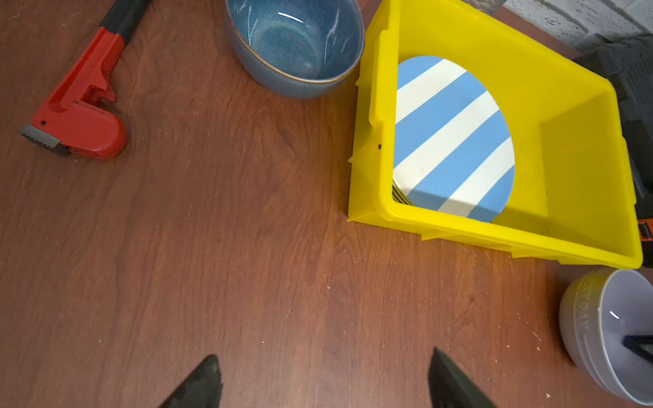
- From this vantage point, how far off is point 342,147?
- About 32.9 centimetres.
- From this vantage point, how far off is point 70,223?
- About 22.7 centimetres.
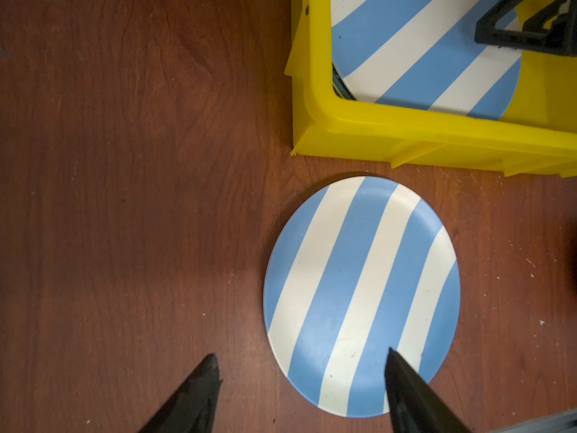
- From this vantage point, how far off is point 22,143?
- About 18.0 centimetres.
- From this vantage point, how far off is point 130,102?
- About 19.7 centimetres.
